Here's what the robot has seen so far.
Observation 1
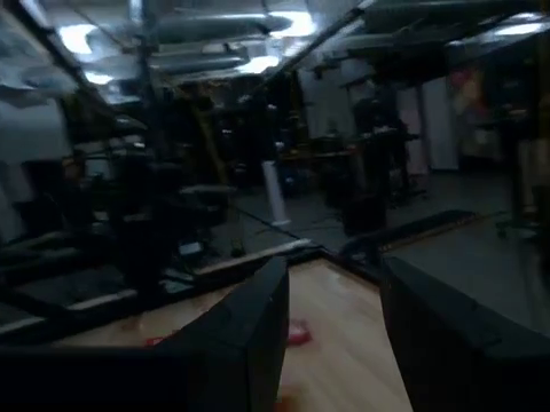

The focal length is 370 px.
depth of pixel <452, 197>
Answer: 4.66 metres
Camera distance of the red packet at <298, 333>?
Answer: 0.52 metres
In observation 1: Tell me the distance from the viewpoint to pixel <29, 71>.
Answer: 3.76 metres
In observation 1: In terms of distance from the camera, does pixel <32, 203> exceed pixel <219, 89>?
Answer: no
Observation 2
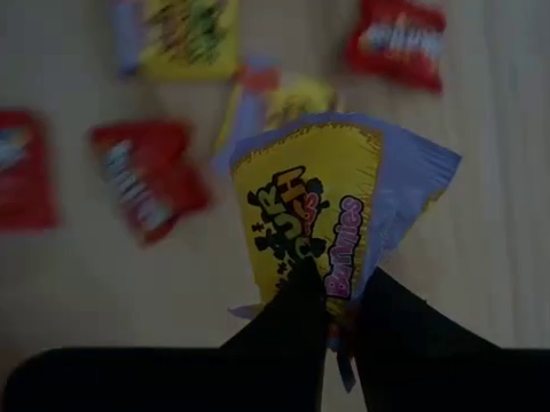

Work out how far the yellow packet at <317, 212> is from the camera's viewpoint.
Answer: 0.09 metres
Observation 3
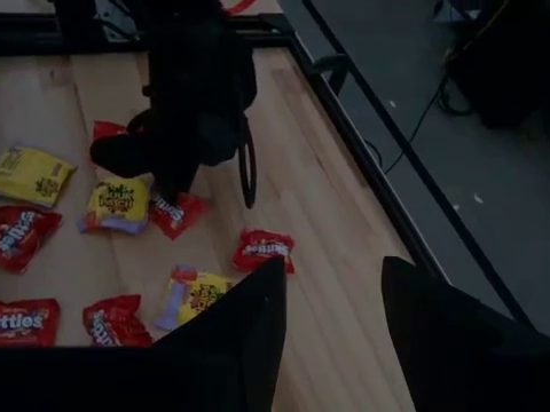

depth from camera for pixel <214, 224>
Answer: 0.51 metres
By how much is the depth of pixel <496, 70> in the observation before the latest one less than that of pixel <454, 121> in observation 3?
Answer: 1.91 metres
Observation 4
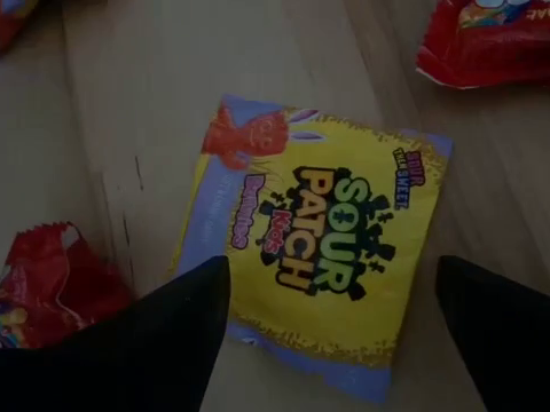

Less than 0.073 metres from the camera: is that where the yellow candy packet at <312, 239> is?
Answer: no
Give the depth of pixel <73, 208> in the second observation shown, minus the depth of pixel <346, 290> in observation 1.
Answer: -0.40 metres
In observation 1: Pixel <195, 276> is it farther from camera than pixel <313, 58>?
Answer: no
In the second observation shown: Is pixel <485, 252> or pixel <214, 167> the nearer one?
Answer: pixel <214, 167>
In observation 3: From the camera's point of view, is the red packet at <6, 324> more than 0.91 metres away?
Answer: no
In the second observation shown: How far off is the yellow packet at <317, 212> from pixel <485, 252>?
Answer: 0.30 metres
